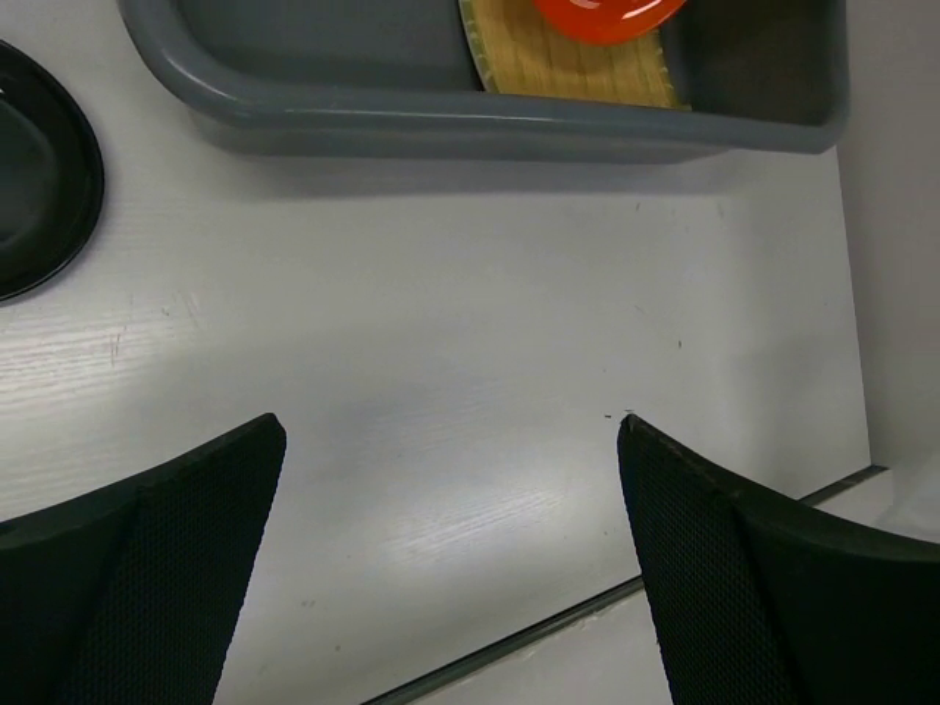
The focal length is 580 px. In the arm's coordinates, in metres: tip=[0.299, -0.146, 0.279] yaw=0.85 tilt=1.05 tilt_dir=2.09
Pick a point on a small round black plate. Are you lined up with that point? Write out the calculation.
Small round black plate: at (37, 176)
Where the gripper would land if lowered straight down: (265, 409)
Error right in the image: about -0.128 m
Error up in the image: about 0.128 m
Image right, in the arm's axes = (cos(yaw), sin(yaw)) = (cos(0.85), sin(0.85)) = (0.660, 0.751)
Image up, in the arm's axes = (-sin(yaw), cos(yaw)) = (-0.751, 0.660)
Move = error right * image right + error up * image up = -0.128 * (0.660, 0.751) + 0.128 * (-0.751, 0.660) = (-0.181, -0.012) m
Goal = tip + move = (0.299, -0.146) + (-0.181, -0.012) = (0.118, -0.158) m
Distance to move = sqrt((-0.181)^2 + (-0.012)^2) = 0.181 m
Lined up (within 0.02 m)? 0.181 >= 0.02, so no
